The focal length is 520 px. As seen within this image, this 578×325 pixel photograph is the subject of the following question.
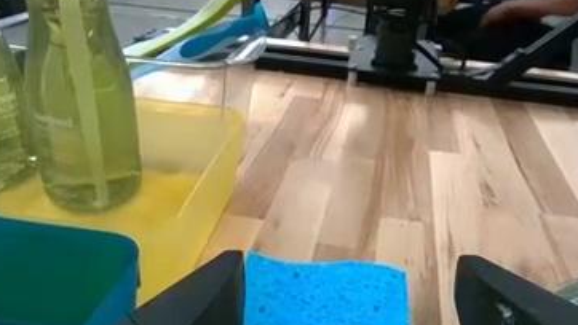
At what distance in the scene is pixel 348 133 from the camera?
615 millimetres

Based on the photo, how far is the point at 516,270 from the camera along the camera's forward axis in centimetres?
38.6

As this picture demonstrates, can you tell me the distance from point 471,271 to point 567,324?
0.025 m

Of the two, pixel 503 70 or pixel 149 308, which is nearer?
pixel 149 308

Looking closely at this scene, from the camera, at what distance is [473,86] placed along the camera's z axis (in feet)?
2.498

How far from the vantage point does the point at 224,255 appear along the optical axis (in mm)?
102

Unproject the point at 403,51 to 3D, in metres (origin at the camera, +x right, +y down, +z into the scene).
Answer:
(0.163, -0.158, 0.741)

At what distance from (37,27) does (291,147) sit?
0.276 m

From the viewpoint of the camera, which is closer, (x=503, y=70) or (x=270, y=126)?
(x=270, y=126)

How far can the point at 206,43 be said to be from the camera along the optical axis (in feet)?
1.772

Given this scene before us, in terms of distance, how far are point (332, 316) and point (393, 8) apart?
0.503 meters

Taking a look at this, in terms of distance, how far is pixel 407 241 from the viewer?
0.419m

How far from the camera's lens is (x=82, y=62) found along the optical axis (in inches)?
15.14

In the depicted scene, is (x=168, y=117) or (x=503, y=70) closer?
(x=168, y=117)

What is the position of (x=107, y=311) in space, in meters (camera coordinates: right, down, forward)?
(-0.082, 0.068, 0.236)

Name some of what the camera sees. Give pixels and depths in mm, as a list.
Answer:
- soap bottles (72, 51): 379 mm

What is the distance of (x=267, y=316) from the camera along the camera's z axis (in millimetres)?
306

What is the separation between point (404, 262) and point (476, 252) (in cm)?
6.1
